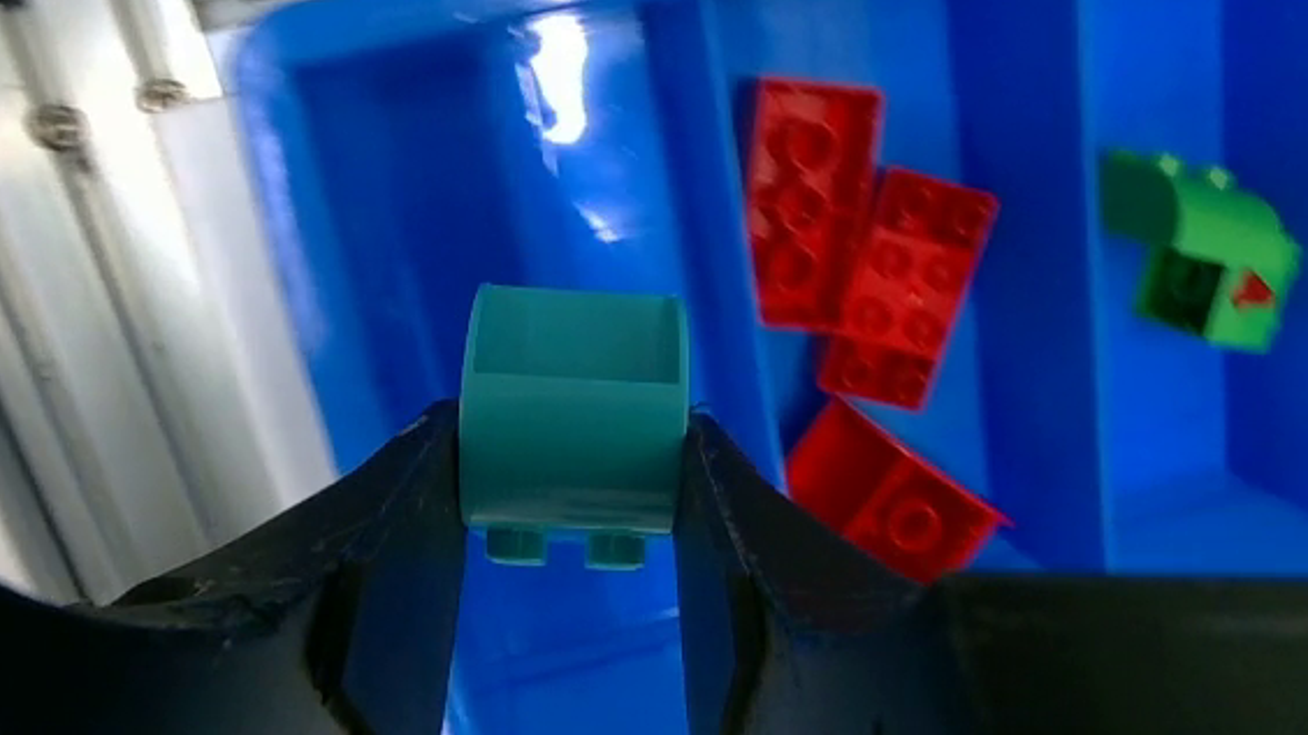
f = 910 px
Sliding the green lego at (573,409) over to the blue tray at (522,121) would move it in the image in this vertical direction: up.
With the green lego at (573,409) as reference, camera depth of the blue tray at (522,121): farther.
